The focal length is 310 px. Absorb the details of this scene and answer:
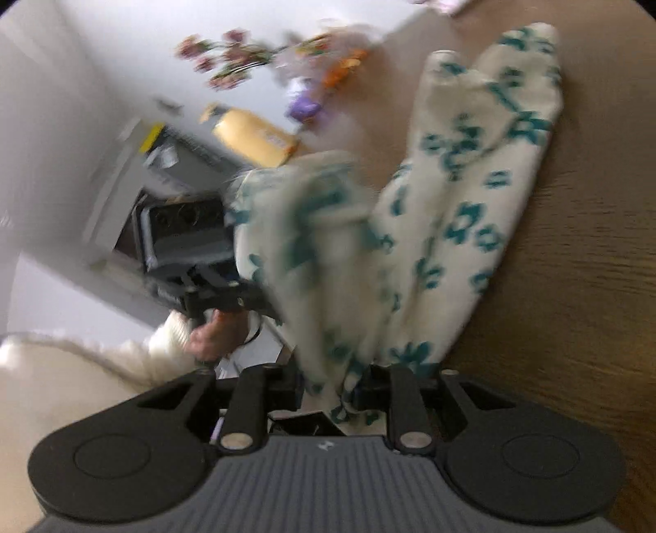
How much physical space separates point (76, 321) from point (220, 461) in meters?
3.413

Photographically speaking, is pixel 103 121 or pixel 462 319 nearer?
pixel 462 319

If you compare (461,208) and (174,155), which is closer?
(461,208)

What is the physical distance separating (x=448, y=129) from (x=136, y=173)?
4052 millimetres

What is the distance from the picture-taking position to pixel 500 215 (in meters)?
0.139

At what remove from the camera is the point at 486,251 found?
0.455ft

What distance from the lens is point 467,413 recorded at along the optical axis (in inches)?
2.47

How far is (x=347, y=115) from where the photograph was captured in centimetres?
52.7

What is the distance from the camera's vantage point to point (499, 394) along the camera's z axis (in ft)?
0.227

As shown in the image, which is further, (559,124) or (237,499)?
(559,124)

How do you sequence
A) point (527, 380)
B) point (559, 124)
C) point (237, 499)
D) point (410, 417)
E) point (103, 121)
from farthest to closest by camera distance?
point (103, 121), point (559, 124), point (527, 380), point (410, 417), point (237, 499)

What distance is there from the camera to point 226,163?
2.497m

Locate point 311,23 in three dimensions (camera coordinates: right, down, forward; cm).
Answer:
(-5.8, -79.6, 70.2)

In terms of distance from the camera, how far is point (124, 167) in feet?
9.996

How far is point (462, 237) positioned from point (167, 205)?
0.234 m

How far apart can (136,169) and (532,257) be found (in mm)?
4123

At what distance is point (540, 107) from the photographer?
13.2 cm

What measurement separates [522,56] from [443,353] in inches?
8.01

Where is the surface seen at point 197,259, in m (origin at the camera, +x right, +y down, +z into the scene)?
(-0.112, -0.018, 0.243)

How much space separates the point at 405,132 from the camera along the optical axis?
289mm

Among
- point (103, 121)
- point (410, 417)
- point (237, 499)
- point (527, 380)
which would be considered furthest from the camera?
point (103, 121)

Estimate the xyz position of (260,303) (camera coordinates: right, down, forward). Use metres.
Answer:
(-0.044, 0.014, 0.190)

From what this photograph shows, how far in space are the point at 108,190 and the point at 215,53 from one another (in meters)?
3.357
